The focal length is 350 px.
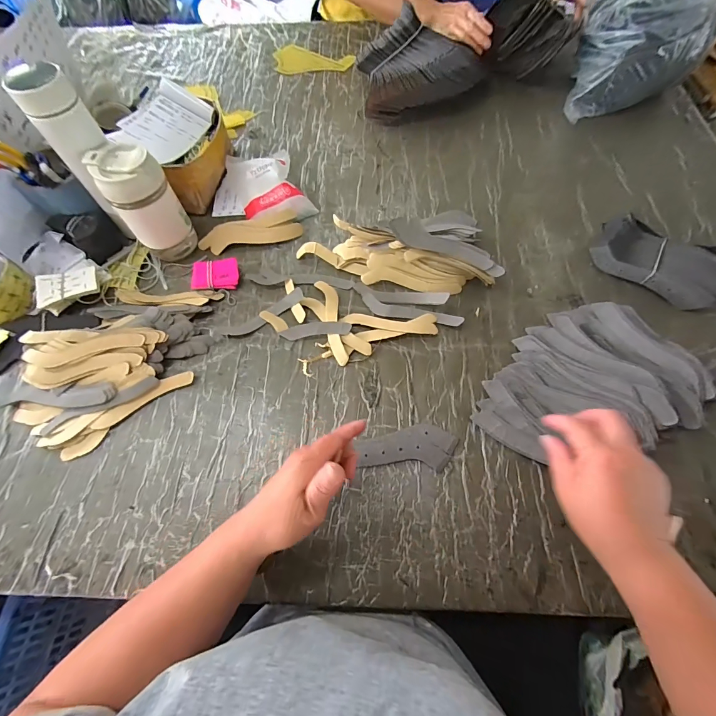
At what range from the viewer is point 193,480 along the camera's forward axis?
41.9 centimetres

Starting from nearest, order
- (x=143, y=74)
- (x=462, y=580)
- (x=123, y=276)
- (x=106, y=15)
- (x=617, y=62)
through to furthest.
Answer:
(x=462, y=580)
(x=123, y=276)
(x=617, y=62)
(x=143, y=74)
(x=106, y=15)

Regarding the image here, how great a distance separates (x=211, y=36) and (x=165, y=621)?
1.19 m

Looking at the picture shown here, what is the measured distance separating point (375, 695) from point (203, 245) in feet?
1.99

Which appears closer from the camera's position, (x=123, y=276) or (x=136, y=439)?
(x=136, y=439)

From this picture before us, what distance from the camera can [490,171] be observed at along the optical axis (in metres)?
0.65

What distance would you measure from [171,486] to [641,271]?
695mm

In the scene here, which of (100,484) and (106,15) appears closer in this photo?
(100,484)

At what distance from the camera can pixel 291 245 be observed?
0.58 metres

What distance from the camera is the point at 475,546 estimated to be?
1.232 ft

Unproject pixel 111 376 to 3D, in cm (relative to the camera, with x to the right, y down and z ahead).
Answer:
(-32.7, 2.4, 46.1)

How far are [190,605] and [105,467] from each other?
0.24 meters

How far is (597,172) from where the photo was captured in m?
0.62

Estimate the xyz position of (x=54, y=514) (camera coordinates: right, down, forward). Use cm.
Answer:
(-35.5, 18.3, 40.7)

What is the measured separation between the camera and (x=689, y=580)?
0.26 metres

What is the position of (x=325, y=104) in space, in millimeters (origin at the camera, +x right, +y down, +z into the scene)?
(-71, -545, 749)

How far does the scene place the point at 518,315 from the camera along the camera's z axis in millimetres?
509

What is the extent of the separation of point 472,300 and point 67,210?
2.120ft

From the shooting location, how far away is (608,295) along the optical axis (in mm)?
512

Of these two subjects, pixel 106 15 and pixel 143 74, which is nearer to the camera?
pixel 143 74

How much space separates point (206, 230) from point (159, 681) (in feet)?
1.90

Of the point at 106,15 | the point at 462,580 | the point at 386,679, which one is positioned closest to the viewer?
the point at 386,679

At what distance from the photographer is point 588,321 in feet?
1.55
